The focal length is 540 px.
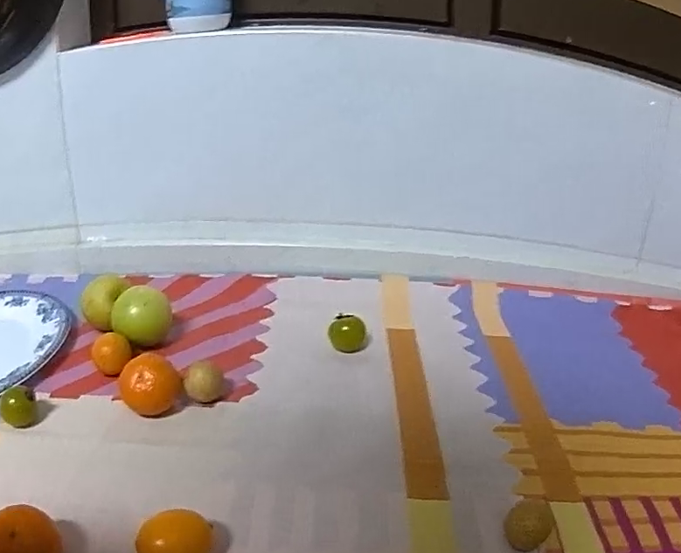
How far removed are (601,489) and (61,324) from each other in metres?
0.439

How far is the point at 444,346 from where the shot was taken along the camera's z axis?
1.433 ft

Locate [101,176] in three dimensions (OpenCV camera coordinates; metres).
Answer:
(-0.232, -0.109, 0.497)

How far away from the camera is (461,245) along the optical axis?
0.521 meters

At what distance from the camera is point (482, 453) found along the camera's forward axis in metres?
0.320

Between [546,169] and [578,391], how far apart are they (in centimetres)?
21.7

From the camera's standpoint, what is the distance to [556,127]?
1.549 ft

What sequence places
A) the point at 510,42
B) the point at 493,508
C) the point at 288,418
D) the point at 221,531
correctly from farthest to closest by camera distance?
the point at 510,42
the point at 288,418
the point at 493,508
the point at 221,531

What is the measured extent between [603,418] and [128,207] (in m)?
0.467

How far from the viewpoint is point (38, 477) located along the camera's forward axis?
274mm

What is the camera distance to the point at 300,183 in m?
0.503

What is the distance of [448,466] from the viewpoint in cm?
30.8

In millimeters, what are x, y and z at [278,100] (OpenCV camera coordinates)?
(-52, -162, 471)

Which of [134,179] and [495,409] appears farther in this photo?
[134,179]

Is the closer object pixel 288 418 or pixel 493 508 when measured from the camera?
pixel 493 508

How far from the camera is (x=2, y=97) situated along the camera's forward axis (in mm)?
455

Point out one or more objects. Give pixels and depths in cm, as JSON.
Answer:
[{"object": "yellowish fruit", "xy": [529, 524], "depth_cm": 24.3}, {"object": "green tomato", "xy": [348, 334], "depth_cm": 41.3}]

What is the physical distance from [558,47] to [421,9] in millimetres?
143
